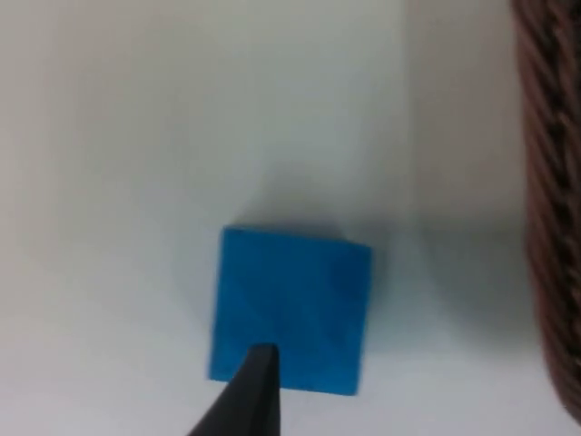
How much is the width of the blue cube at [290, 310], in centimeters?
about 4.9 centimeters
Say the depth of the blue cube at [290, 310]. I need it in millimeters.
about 180 millimeters
